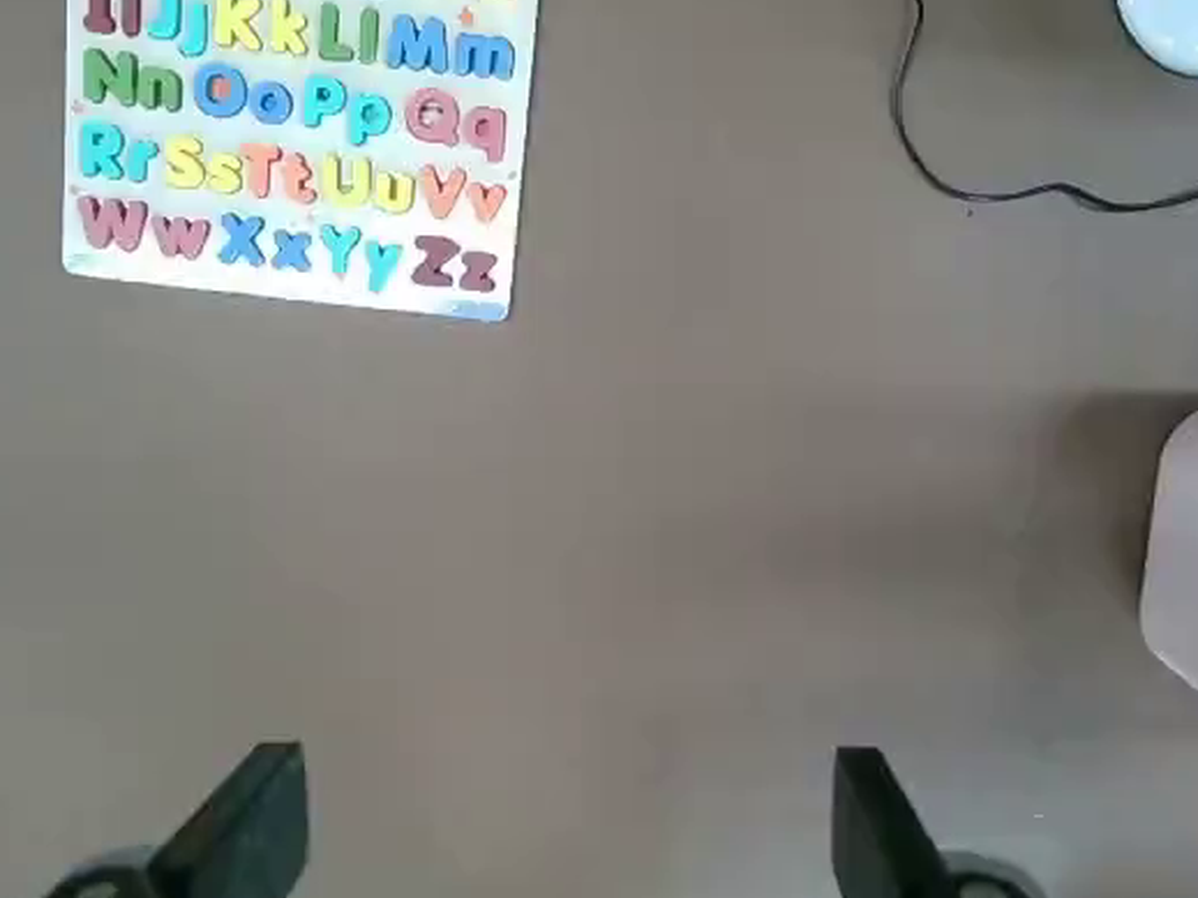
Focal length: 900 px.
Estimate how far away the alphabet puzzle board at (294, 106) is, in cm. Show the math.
True size ≈ 29.9 cm
Edges: (67, 101), (527, 112)
Apparent size = √((527 - 67)² + (112 - 101)²) = 460 px
Depth = focal length × true size / apparent size = 900 × 29.9 / 460 = 58.5 cm
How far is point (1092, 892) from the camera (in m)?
0.694
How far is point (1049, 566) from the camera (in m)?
0.646
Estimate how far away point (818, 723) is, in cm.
66.5
